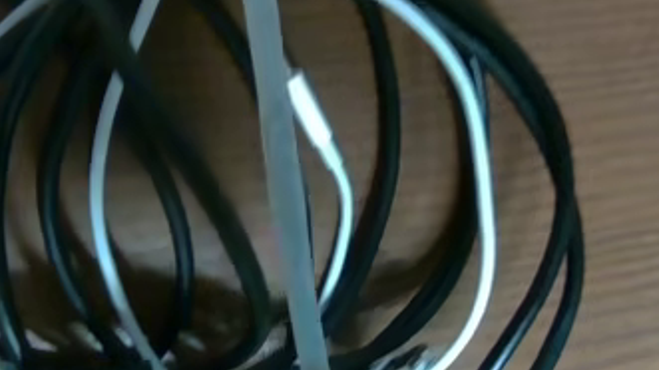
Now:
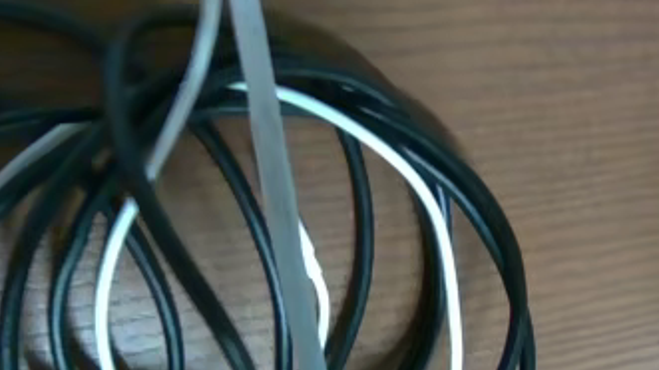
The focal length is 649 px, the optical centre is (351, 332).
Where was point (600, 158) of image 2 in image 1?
out of view
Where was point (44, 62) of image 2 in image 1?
out of view
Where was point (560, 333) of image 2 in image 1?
[618, 239]
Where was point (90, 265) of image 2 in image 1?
[81, 151]
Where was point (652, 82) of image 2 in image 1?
out of view
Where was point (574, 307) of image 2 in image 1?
[635, 209]
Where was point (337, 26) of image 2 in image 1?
out of view
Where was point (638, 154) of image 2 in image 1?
out of view
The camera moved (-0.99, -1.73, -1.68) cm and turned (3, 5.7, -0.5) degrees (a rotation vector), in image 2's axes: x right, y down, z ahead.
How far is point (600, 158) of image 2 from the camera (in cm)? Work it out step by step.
Match in image 1: out of view, so can't triangulate
Estimated depth ≈ 20.8 cm
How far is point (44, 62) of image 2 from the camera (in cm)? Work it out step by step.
Match in image 1: out of view, so can't triangulate
Estimated depth ≈ 14.7 cm
